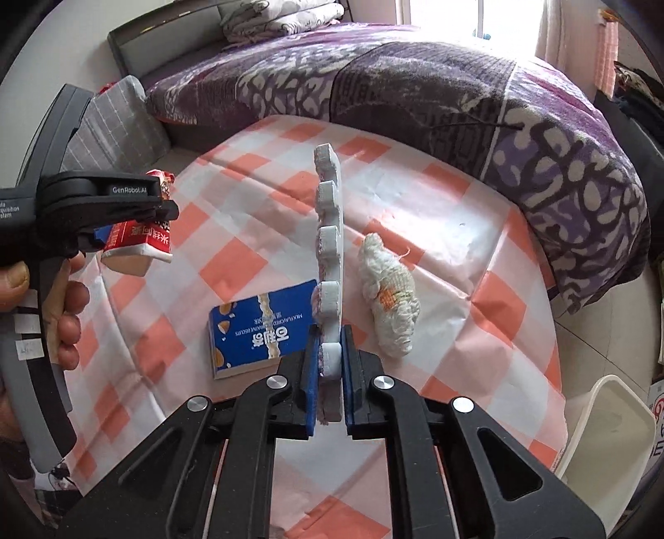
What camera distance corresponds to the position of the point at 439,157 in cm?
30.3

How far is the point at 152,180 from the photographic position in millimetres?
122

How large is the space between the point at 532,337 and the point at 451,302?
0.312ft

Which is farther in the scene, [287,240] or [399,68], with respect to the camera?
[399,68]

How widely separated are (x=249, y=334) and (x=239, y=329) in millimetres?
10

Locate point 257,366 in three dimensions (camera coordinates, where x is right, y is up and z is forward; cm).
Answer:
(-5.4, -7.0, 17.3)

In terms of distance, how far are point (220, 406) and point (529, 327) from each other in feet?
0.780

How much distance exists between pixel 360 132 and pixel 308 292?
0.268m

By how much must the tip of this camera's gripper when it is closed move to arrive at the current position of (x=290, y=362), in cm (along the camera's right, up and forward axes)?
(-1.7, 0.2, -3.9)

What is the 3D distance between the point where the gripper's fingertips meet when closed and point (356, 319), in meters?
0.066

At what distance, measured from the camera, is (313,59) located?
37.7 centimetres

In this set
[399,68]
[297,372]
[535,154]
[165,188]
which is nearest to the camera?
[297,372]

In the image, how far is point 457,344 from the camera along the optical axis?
0.162 metres

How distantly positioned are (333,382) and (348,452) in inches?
3.56

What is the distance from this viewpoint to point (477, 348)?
0.161 m

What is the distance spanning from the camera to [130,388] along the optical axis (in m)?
0.177

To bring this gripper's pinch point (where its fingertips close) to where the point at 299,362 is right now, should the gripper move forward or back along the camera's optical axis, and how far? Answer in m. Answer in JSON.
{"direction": "back", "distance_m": 0.039}

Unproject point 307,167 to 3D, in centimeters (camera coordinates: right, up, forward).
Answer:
(-2.9, 12.5, 29.0)

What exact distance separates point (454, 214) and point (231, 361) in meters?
0.241

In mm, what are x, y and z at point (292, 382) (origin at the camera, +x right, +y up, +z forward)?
(-13, -37, 78)

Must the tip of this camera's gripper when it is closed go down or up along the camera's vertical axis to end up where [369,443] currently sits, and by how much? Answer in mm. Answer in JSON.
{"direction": "down", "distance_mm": 80}

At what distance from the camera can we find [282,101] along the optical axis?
1.356 feet

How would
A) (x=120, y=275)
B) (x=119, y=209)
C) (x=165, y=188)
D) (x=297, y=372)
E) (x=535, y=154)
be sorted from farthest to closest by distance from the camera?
(x=120, y=275) → (x=535, y=154) → (x=165, y=188) → (x=119, y=209) → (x=297, y=372)

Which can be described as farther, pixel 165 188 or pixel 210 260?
pixel 210 260

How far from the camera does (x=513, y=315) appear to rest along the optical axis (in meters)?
0.179

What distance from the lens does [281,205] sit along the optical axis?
0.255 metres
